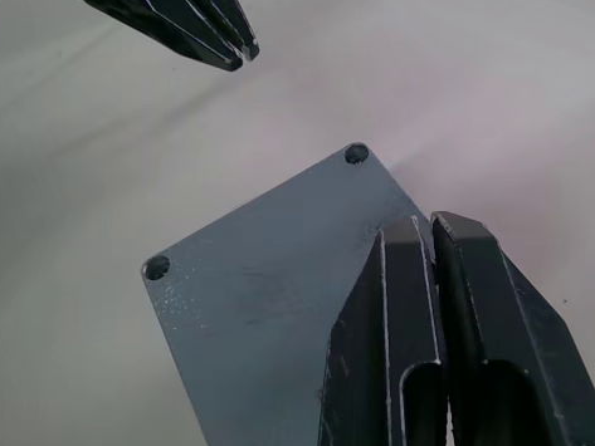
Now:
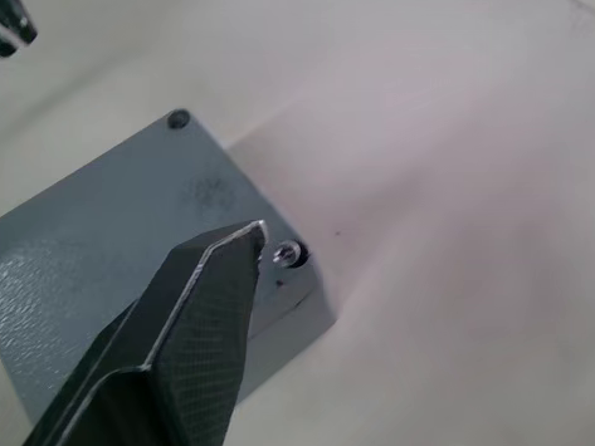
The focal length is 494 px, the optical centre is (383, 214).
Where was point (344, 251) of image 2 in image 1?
hidden
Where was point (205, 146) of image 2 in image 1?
[383, 183]
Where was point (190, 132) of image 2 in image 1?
[368, 166]
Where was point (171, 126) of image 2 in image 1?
[348, 160]
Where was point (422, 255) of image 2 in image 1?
[588, 314]
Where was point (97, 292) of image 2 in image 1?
[275, 327]
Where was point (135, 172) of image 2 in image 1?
[312, 205]
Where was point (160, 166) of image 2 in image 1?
[338, 201]
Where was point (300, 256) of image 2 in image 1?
moved
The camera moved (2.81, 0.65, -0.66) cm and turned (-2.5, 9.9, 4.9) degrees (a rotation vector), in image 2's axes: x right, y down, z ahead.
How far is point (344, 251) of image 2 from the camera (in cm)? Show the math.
Same point in image 1: hidden, so can't triangulate
Depth by eye: about 19.0 cm
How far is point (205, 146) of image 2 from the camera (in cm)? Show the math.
Same point in image 1: (383, 183)
Lens distortion: small
Corrected for the turn = (383, 183) rotated by (2.5, -9.9, -4.9) degrees = (293, 164)
Parallax in x = 293 - 205 = 88 px
Pixels from centre = 293 - 383 = -90 px
Depth = (focal length * move right - pixels from centre * move ahead) / parallax = (494 * 2.81 - (-90) * (-0.66)) / 88 = (1388.14 - 59.4) / 88 = 1328.74 / 88 = 15.1 cm
